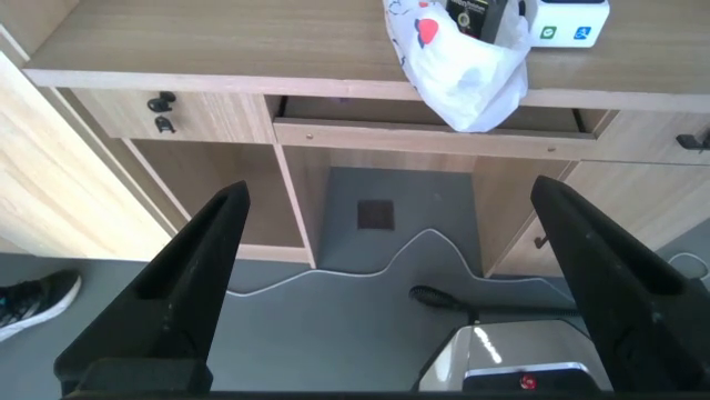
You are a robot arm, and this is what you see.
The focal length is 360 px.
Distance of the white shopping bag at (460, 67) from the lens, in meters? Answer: About 0.350 m.
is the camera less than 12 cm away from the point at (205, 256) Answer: Yes.
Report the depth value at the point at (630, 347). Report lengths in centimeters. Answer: About 8.4 cm.
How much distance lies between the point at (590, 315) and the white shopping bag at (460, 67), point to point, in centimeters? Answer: About 30.2 cm.
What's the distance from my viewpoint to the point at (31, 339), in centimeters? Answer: About 94.4 cm.
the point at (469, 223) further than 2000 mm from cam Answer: No.
